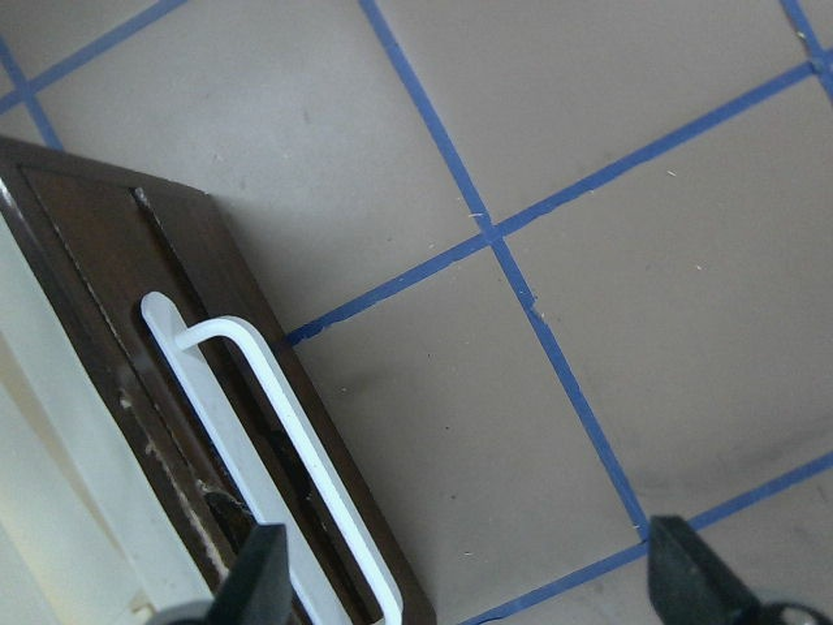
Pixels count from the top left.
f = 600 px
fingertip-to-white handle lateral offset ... 0.12 meters to the left.
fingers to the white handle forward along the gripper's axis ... 0.10 meters.
